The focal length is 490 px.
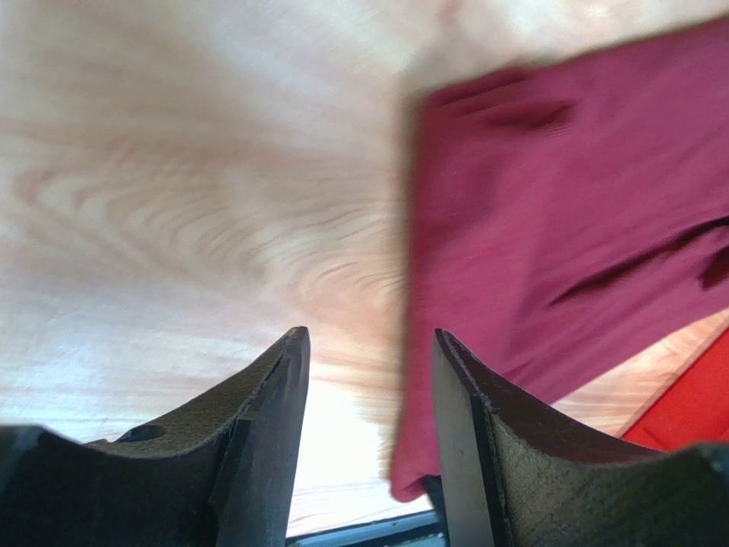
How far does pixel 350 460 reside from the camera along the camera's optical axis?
262mm

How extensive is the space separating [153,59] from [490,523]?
0.113m

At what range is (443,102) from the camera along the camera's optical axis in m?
0.153

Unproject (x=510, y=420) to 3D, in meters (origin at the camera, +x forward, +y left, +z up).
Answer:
(0.080, -0.024, -0.024)

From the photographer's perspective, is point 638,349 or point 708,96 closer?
point 708,96

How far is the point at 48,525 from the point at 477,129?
14.6 cm

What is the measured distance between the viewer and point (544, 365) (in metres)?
0.305

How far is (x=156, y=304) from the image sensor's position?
0.146 m

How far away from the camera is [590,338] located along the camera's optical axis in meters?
0.314

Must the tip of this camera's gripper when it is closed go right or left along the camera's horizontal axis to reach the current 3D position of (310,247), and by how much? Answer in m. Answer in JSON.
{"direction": "left", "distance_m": 0.019}

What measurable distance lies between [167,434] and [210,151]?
79mm

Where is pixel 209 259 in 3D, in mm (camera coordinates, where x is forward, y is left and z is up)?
(146, 46, 4)

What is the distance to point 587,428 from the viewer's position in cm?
7.9

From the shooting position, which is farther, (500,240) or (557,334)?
(557,334)

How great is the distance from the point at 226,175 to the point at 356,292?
72 mm

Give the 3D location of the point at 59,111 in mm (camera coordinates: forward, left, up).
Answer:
(106, 65, 35)

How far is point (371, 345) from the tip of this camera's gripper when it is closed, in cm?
6.2

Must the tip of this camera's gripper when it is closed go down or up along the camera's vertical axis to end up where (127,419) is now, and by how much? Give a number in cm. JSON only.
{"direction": "down", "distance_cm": 2.9}

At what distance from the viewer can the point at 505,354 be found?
0.853ft

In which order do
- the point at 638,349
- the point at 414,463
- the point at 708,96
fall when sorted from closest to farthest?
the point at 708,96 → the point at 414,463 → the point at 638,349

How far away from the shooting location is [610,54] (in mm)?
177

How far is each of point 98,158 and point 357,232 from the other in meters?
0.081

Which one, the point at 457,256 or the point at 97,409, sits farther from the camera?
the point at 457,256

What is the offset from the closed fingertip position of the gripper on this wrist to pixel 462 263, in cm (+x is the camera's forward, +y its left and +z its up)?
(3.7, -3.5, 2.4)

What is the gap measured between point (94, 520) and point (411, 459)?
250 mm

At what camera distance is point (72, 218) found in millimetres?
120

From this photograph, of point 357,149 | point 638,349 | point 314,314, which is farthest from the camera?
point 638,349
